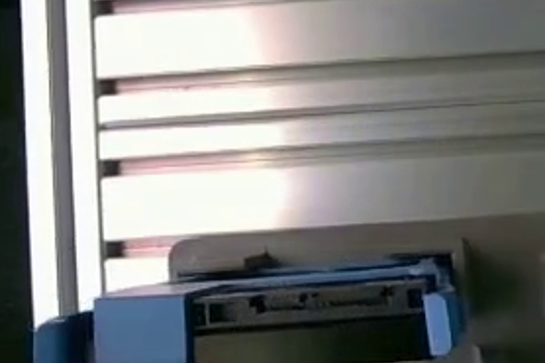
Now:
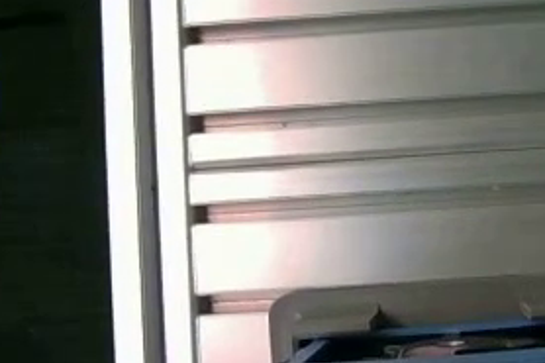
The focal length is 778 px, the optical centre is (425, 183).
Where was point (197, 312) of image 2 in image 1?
[105, 256]
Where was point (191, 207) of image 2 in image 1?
[101, 161]
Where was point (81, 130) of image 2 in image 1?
hidden
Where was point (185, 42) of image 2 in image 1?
[96, 13]
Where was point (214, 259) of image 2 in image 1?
[121, 209]
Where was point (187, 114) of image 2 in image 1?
[97, 78]
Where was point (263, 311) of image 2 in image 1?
[164, 254]
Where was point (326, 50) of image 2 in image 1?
[222, 20]
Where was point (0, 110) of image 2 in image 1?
out of view
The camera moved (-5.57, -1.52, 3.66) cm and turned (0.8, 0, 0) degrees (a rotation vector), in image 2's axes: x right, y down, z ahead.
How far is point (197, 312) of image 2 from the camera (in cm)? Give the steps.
Match in image 1: (105, 256)
Lens distortion: small
Corrected for the turn = (105, 256) rotated by (-0.8, 0, 0) degrees = (105, 267)
Parallax in x = 105 − 197 = -92 px
Pixels from centre = 105 − 425 = -320 px
Depth = (focal length × move right − pixels from centre × move ahead) / parallax = (778 × (-5.57) − (-320) × 3.66) / (-92) = (-4333.46 − (-1171.2)) / (-92) = -3162.26 / (-92) = 34.4 cm
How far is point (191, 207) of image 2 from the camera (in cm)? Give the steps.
Match in image 1: (101, 161)
Lens distortion: small
Corrected for the turn = (101, 161) rotated by (-0.8, 0, 0) degrees = (101, 172)
Parallax in x = 101 − 191 = -90 px
Pixels from centre = 101 − 425 = -324 px
Depth = (focal length × move right − pixels from centre × move ahead) / parallax = (778 × (-5.57) − (-324) × 3.66) / (-90) = (-4333.46 − (-1185.84)) / (-90) = -3147.62 / (-90) = 35.0 cm
